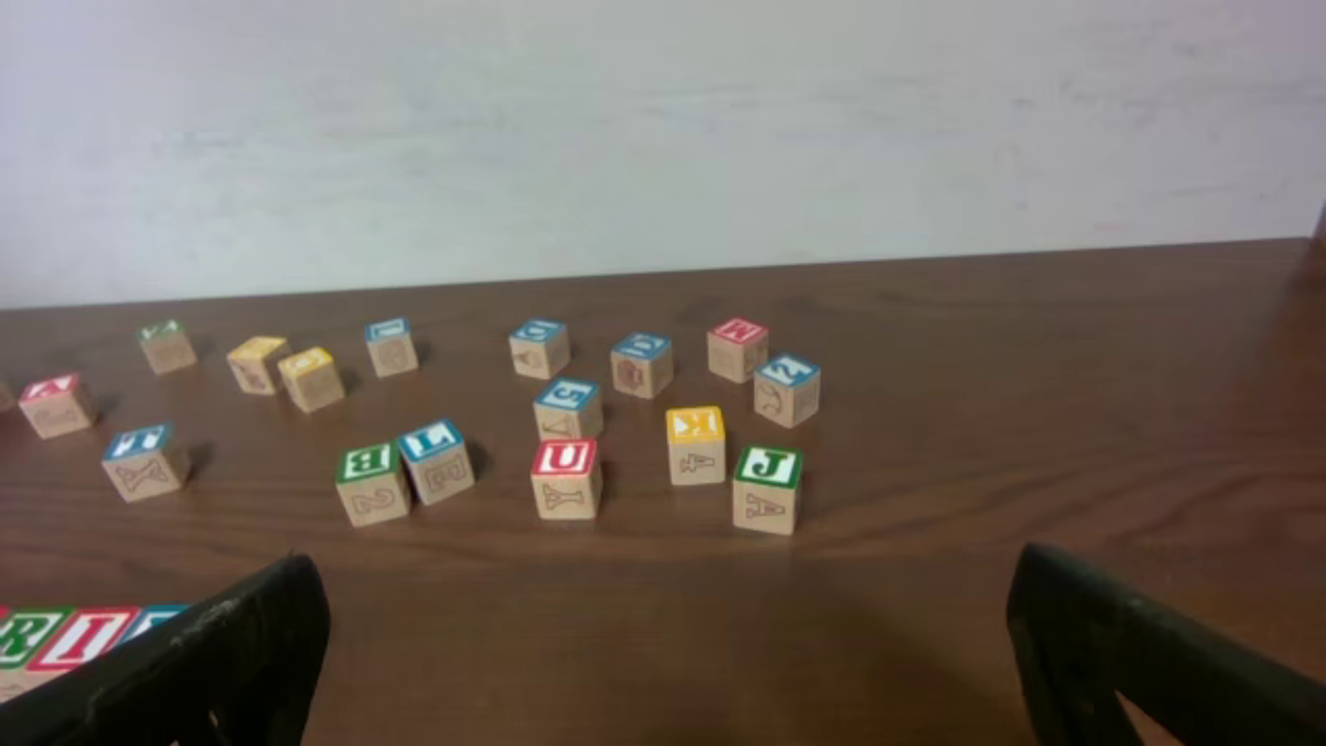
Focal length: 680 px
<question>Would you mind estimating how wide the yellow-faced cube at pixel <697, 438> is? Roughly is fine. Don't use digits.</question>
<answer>Three centimetres</answer>
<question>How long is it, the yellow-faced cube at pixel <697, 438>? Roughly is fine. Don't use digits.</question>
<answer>Four centimetres</answer>
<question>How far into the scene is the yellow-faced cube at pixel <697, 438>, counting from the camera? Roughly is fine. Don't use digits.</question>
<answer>Thirty-five centimetres</answer>
